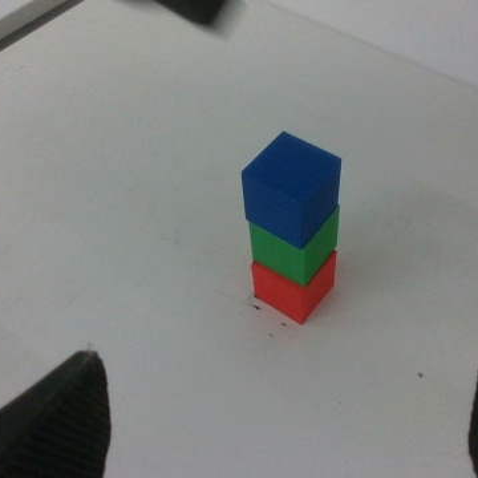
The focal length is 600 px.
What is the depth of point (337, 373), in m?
0.469
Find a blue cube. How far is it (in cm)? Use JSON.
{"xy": [290, 178], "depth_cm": 39.2}
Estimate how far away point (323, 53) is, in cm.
70.5
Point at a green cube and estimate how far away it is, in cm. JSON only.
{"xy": [296, 263], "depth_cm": 43.6}
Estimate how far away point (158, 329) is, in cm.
49.6
